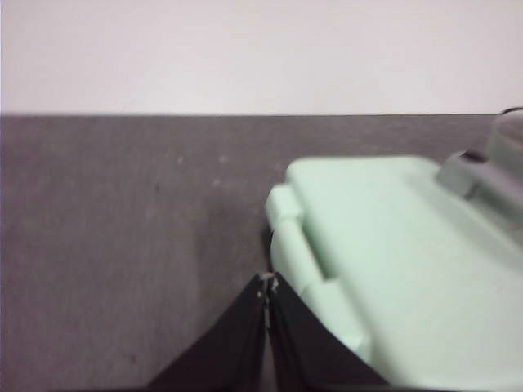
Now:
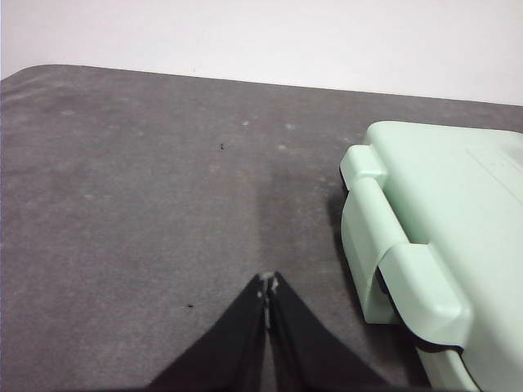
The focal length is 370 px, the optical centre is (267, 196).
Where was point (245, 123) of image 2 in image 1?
[179, 160]
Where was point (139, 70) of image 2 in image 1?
[67, 112]
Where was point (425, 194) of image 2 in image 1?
[334, 232]
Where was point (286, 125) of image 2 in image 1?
[219, 158]
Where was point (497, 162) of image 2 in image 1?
[395, 191]
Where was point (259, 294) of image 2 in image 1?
on the gripper
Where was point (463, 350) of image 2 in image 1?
hidden
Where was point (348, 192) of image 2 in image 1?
[272, 232]
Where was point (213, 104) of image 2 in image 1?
[146, 143]
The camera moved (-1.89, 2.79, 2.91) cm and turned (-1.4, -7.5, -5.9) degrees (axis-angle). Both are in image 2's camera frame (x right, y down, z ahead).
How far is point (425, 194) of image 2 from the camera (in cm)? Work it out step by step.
In image 1: (334, 232)
Lens distortion: small
Corrected for the turn = (334, 232) rotated by (1.4, 7.5, 5.9) degrees = (381, 233)
Shift in x = 381 − 425 = -44 px
Pixels from centre = 381 − 267 = 114 px
Depth = (focal length × move right − pixels from centre × move ahead) / shift = (370 × (-1.89) − 114 × 2.91) / (-44) = (-699.3 − 331.74) / (-44) = -1031.04 / (-44) = 23.4 cm
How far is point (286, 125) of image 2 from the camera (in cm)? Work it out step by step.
In image 1: (219, 158)
Lens distortion: small
Corrected for the turn = (219, 158) rotated by (1.4, 7.5, 5.9) degrees = (272, 147)
Shift in y = 147 − 125 = 22 px
Pixels from centre = 147 − 196 = -49 px
Depth = (focal length × move down − pixels from centre × move ahead) / shift = (370 × 2.79 − (-49) × 2.91) / 22 = (1032.3 − (-142.59)) / 22 = 1174.89 / 22 = 53.4 cm
